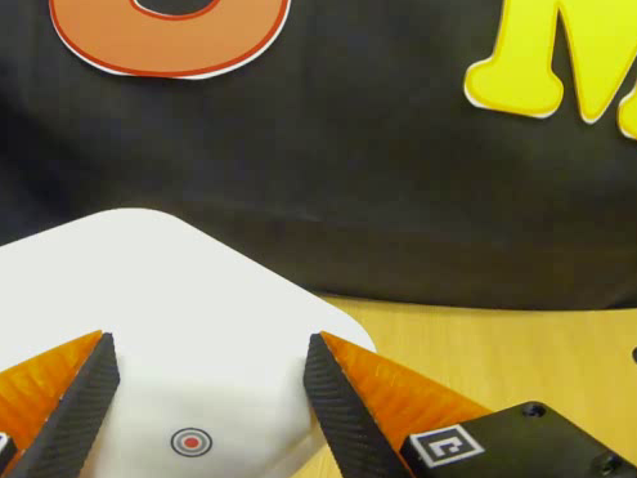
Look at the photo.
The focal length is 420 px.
farther target (point 337,406, point 402,317): point 402,317
point 377,455 distance from lens: 3.4 inches
estimated depth of point 148,70: 13.3 inches
lens-to-point 445,271 distance: 19.5 inches
